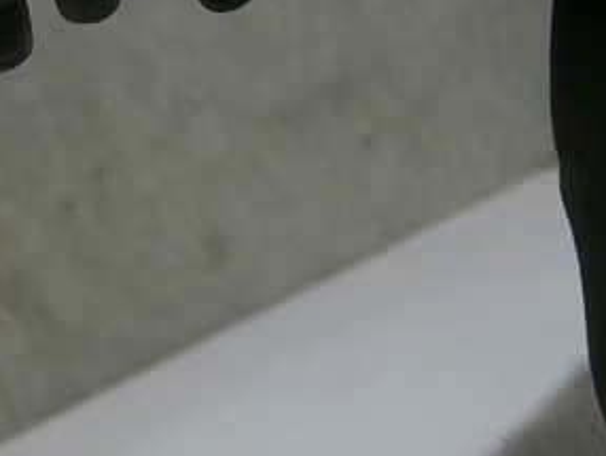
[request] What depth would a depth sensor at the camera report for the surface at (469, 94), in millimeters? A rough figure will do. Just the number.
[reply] 926
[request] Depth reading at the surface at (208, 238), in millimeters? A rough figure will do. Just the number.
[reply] 738
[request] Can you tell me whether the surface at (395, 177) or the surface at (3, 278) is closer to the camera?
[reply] surface at (3, 278)
